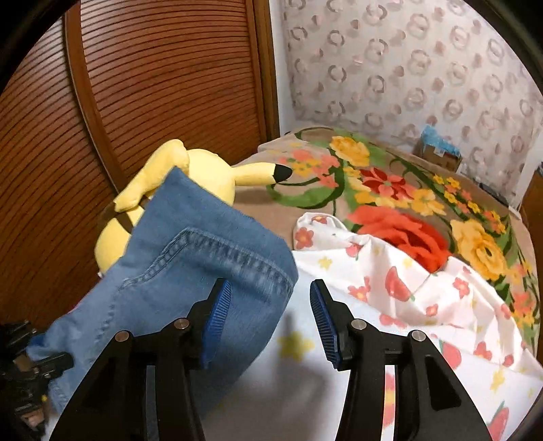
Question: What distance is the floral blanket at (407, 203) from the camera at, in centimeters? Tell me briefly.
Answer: Approximately 60.3 centimeters.

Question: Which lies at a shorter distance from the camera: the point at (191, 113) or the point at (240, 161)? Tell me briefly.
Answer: The point at (191, 113) sits closer.

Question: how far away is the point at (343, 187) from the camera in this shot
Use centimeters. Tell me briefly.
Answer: 66.0 centimeters, roughly.

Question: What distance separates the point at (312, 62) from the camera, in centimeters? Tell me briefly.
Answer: 122.9 centimeters from the camera.

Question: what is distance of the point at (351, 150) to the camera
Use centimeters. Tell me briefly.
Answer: 81.6 centimeters, roughly.

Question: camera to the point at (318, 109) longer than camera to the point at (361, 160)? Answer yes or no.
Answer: Yes.

